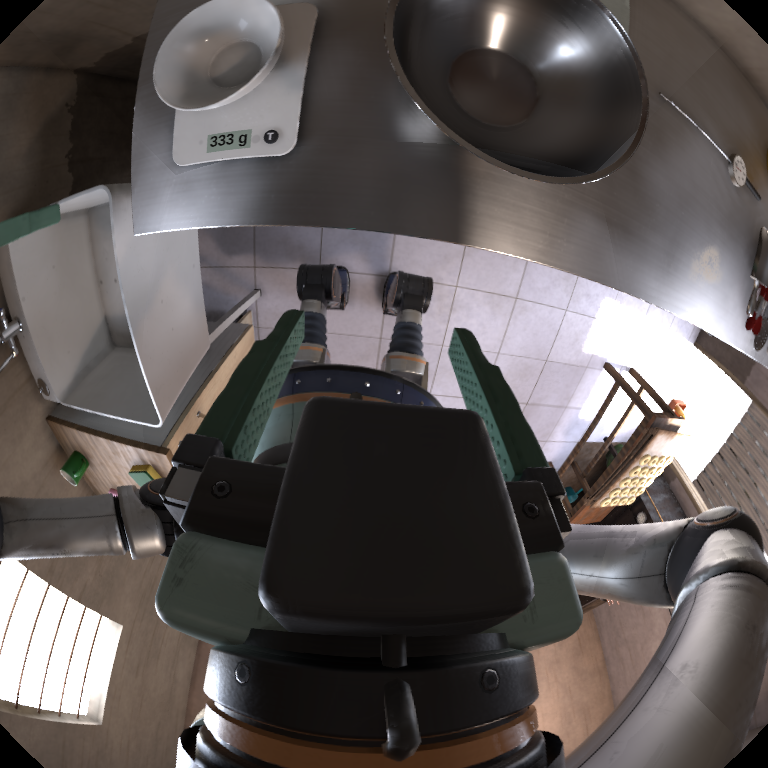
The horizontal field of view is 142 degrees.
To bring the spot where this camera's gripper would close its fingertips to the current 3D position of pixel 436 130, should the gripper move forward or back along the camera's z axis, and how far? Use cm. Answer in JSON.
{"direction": "forward", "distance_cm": 10.1}

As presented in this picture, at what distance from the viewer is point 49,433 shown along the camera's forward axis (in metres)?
0.594

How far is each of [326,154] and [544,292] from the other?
51.58 inches

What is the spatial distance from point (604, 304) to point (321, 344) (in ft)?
4.765

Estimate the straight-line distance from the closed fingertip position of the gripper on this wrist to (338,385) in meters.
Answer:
0.290

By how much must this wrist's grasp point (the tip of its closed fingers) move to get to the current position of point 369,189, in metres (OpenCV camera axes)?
(-0.014, -0.199, 0.146)

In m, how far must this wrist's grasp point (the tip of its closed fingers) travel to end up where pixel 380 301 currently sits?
1.214

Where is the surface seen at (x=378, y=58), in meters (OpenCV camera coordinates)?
(-0.006, -0.369, 0.210)

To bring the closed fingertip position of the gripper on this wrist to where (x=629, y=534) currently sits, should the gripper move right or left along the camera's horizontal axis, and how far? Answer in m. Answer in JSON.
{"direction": "right", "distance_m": 0.214}

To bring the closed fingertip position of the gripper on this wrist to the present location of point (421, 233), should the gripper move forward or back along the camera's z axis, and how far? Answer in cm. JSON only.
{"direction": "forward", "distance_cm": 17.8}

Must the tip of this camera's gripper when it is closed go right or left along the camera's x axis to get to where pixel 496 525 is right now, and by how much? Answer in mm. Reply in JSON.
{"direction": "right", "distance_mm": 17}

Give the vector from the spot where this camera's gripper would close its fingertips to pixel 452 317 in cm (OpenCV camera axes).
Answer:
(31.8, -27.7, 121.0)

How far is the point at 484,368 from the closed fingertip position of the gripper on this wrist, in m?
0.063

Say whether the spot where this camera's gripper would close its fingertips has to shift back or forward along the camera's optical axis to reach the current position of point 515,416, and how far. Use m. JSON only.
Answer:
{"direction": "back", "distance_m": 0.061}

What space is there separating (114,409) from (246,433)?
86.9 centimetres

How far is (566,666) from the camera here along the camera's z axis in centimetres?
145.0

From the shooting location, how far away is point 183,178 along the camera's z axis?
28.1 centimetres

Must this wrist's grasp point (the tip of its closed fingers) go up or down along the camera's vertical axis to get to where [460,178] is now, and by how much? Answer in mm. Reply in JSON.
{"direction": "up", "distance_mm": 214}

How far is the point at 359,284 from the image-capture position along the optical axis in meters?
1.286

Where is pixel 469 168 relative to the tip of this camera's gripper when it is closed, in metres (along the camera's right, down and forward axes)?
(0.104, -0.225, 0.127)
